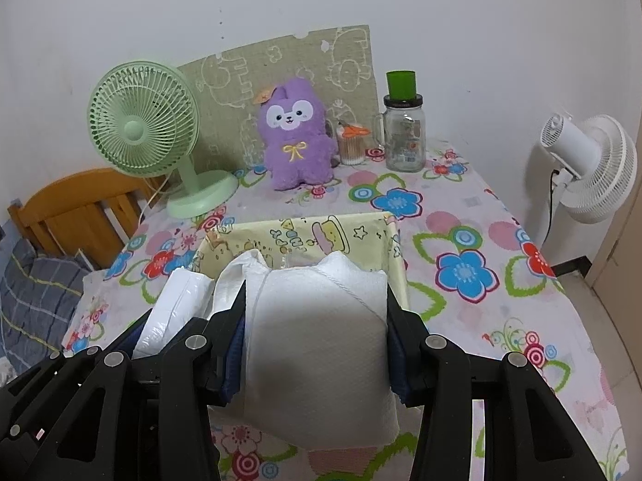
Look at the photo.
A tool is carried from the purple plush toy straight over to the green desk fan. Does it head left or right in the picture?

left

An arrow drawn on the photo from the purple plush toy to the green desk fan points which way horizontally, right or left?

left

